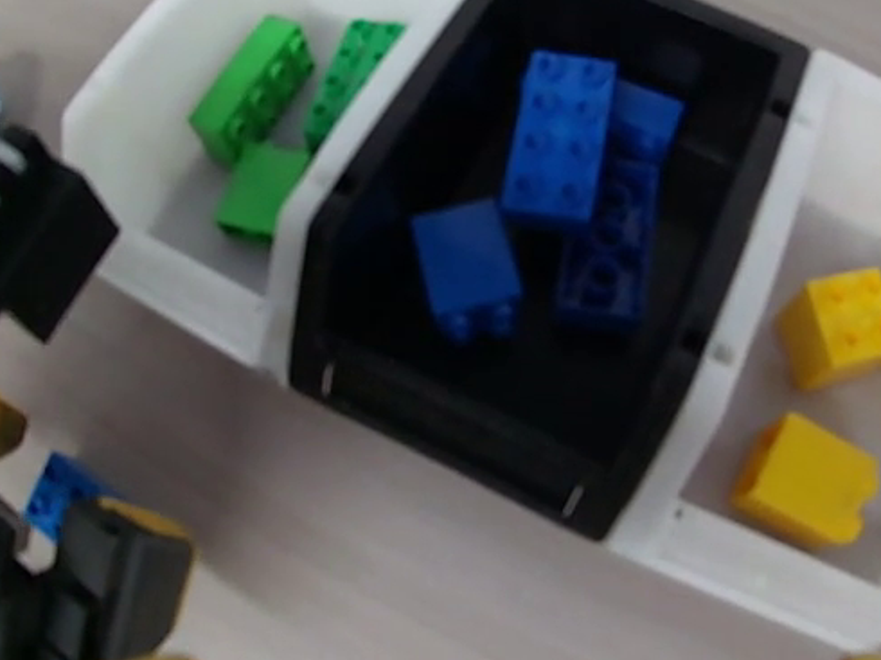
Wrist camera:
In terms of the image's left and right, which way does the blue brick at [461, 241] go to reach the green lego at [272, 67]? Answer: Left.
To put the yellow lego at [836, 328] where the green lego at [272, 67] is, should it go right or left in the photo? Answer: Left.
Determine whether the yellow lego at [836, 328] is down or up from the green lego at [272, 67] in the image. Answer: Down.
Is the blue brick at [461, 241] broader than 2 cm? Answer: Yep.
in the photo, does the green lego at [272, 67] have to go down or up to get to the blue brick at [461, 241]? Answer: Down.
